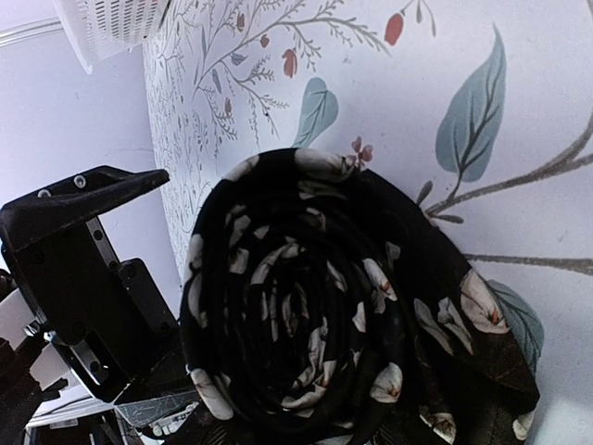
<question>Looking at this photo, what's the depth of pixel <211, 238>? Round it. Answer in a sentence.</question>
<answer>The range from the camera to pixel <211, 238> is 3 inches.</answer>
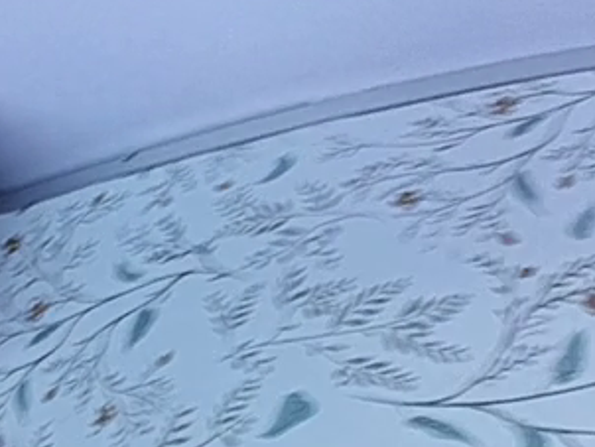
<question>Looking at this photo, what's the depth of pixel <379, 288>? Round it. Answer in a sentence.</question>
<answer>The range from the camera to pixel <379, 288> is 14 inches.</answer>
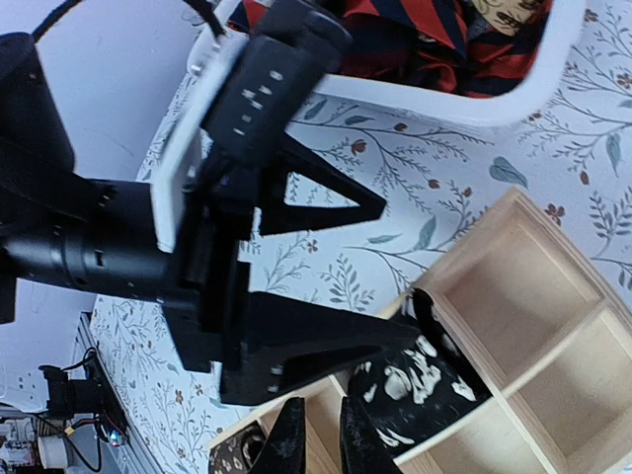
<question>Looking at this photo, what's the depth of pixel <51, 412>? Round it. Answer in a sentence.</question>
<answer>The range from the camera to pixel <51, 412> is 14 inches.</answer>
